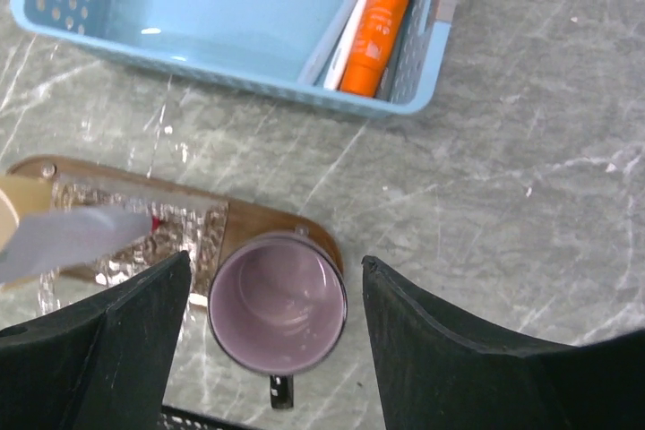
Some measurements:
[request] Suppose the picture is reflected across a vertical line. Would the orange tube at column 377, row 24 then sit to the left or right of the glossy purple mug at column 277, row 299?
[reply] left
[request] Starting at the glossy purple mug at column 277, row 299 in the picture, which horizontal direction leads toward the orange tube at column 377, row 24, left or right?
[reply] right
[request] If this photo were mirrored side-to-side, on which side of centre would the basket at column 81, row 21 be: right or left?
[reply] right
